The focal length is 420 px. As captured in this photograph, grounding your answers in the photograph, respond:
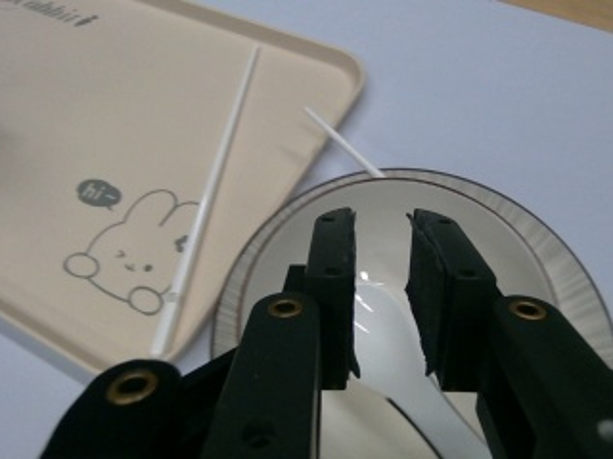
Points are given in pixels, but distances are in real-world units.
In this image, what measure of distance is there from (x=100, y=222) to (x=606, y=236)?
308 mm

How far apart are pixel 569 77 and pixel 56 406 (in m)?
0.395

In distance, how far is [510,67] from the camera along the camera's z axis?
1.024 ft

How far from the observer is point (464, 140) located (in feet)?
0.917

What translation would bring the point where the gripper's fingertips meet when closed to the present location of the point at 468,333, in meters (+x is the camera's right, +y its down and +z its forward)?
(0.010, 0.011, -0.037)

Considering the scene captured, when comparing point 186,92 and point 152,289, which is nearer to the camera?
point 152,289

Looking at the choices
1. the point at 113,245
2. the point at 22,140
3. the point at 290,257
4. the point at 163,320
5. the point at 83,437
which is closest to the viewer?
the point at 83,437

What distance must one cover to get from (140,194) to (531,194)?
249mm

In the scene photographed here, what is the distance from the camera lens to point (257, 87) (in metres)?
0.314

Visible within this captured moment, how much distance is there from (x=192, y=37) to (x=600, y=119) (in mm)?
322

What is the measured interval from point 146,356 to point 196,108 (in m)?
0.177

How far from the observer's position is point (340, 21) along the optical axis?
0.350 m

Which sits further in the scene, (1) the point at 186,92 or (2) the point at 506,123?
(1) the point at 186,92

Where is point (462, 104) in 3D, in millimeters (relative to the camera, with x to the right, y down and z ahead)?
(115, -93, 296)

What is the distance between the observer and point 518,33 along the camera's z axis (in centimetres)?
33.1

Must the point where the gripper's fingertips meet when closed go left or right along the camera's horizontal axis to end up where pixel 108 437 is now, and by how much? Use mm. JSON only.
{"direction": "left", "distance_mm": 45}

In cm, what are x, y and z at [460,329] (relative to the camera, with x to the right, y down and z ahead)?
(2.8, 1.8, 7.4)

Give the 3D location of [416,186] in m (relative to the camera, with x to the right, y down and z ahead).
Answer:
(0.047, -0.018, 0.173)

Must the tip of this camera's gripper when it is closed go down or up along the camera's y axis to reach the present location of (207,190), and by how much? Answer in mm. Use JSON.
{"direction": "up", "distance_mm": 33}

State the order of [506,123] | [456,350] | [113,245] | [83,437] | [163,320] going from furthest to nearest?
[506,123] → [113,245] → [163,320] → [456,350] → [83,437]

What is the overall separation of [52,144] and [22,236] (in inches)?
2.85

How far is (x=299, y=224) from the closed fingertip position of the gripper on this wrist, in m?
0.065

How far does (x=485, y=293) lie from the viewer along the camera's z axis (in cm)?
7.2

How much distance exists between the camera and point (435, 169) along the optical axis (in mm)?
269

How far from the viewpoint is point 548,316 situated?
0.212 feet

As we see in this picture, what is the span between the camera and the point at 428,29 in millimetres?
339

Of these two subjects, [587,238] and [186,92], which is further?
[186,92]
